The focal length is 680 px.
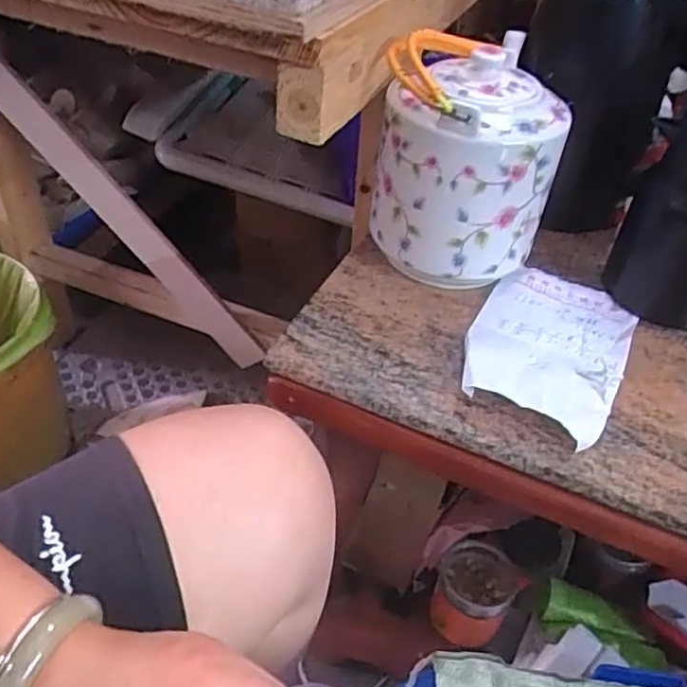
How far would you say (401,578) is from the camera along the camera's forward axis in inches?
31.47

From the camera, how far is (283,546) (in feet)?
1.457

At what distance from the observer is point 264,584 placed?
17.28 inches

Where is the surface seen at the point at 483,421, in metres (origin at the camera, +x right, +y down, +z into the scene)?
(0.104, 0.058, 0.505)

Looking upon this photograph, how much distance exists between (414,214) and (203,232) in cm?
90.5

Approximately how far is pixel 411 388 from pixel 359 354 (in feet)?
0.175

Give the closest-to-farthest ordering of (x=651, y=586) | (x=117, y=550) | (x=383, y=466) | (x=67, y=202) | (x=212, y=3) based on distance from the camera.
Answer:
(x=117, y=550) < (x=212, y=3) < (x=383, y=466) < (x=651, y=586) < (x=67, y=202)

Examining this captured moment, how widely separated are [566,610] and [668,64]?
585 mm

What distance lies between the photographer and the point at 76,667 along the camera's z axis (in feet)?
0.957

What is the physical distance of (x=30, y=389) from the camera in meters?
0.880

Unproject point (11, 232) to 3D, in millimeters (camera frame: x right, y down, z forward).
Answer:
(-500, -168, 1023)

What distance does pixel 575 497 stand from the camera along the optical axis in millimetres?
478

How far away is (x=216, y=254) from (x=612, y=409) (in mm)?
1037

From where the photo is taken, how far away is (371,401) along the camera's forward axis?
0.512 meters

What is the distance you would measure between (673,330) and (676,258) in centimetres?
6.8

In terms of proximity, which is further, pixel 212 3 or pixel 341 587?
pixel 341 587

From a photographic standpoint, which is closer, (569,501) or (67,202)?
(569,501)

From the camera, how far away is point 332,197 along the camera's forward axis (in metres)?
1.075

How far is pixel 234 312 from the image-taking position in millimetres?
986

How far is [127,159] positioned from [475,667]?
3.986ft

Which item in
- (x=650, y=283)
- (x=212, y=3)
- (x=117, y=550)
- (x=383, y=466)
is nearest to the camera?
(x=117, y=550)

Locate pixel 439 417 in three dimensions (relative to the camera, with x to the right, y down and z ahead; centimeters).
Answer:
(7.1, 5.5, 50.2)

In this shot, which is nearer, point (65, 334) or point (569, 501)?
point (569, 501)
